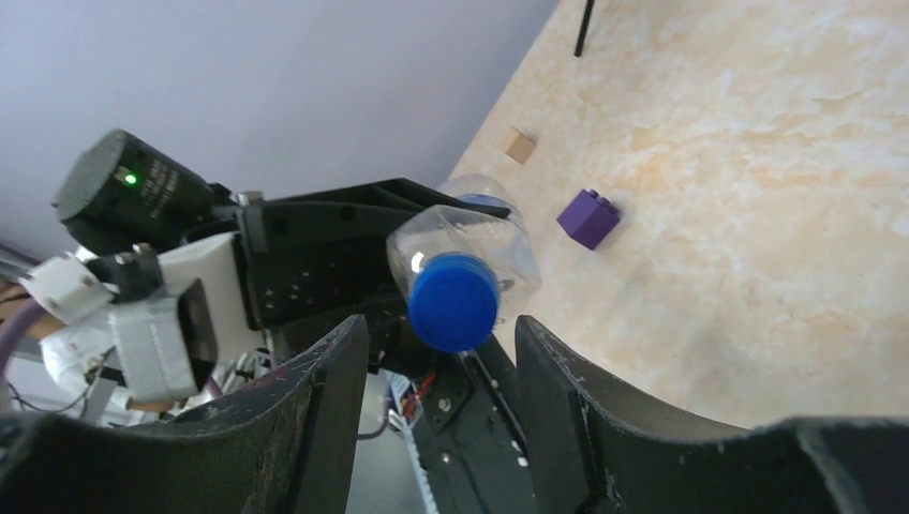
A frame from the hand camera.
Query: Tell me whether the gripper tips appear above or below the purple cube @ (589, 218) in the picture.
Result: below
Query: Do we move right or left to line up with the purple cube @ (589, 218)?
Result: right
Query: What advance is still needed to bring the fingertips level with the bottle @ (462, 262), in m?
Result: 0.017 meters
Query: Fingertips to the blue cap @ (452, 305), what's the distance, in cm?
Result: 0.7 centimeters
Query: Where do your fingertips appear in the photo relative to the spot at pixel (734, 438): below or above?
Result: above
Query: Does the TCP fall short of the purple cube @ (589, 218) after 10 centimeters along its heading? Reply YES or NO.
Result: YES
